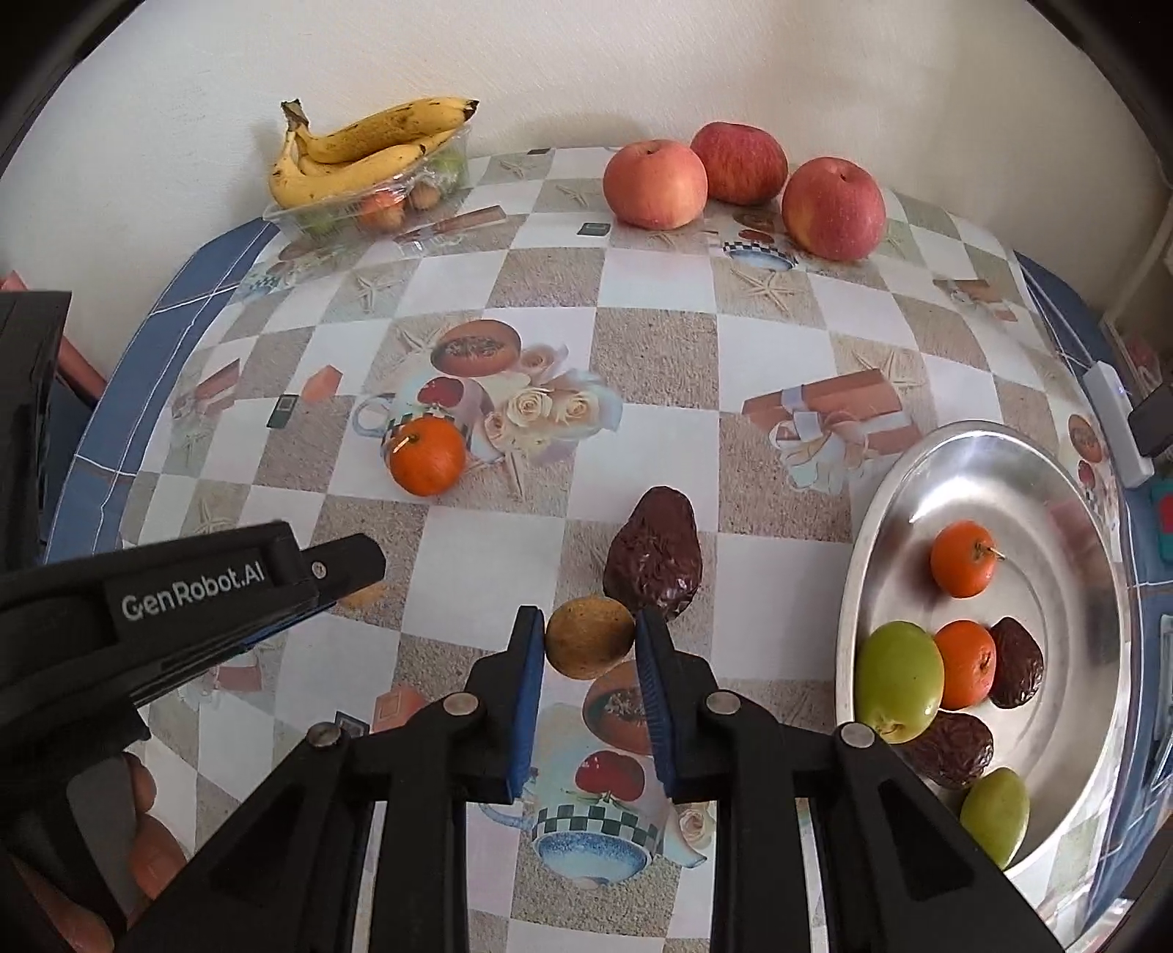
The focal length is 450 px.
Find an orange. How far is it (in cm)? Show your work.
Location: (427, 464)
Edge pixels: (391, 475), (463, 437)
Apparent size = √((463 - 391)² + (475 - 437)²) = 81 px
True size ≈ 3.6 cm
Depth = focal length × true size / apparent size = 450 × 3.6 / 81 = 20.0 cm
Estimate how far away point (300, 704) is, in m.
0.170
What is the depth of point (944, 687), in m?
0.128
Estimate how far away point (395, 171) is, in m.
0.258
